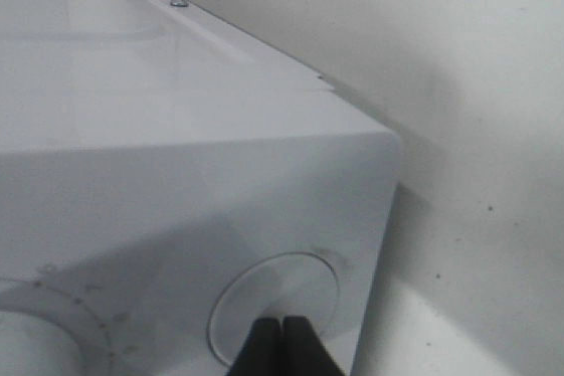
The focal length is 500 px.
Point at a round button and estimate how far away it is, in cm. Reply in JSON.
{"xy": [293, 284], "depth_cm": 12.1}
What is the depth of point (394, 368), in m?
0.16
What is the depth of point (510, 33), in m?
0.11
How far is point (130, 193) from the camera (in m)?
0.09
